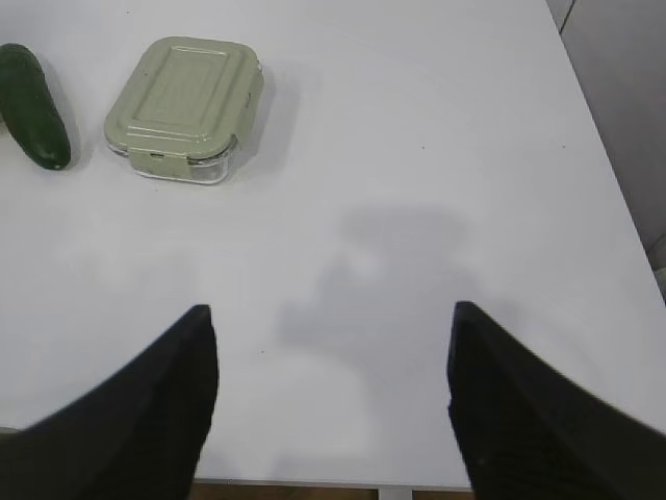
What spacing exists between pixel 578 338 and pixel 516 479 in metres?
0.321

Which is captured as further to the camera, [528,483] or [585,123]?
[585,123]

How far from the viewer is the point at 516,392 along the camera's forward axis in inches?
3.22

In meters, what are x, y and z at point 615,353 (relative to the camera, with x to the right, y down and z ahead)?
(0.196, 0.086, 0.360)

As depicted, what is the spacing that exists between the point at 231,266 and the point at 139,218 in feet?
0.296

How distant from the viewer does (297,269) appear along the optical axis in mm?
393

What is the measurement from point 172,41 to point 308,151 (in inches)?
6.03

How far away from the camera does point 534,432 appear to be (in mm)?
74

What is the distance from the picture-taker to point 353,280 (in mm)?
389

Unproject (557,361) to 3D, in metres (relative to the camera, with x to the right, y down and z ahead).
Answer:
(0.153, 0.090, 0.356)

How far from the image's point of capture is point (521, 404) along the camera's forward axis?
0.079 meters

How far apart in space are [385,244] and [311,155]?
0.369 ft

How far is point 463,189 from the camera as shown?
443 mm

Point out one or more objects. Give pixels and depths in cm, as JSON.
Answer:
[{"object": "lunch box", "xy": [185, 106], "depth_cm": 40.6}]

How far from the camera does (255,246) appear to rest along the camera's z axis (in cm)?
40.4

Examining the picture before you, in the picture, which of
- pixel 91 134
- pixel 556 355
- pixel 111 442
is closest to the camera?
pixel 111 442

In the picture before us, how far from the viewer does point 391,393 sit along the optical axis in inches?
13.39

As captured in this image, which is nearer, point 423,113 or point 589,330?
point 589,330
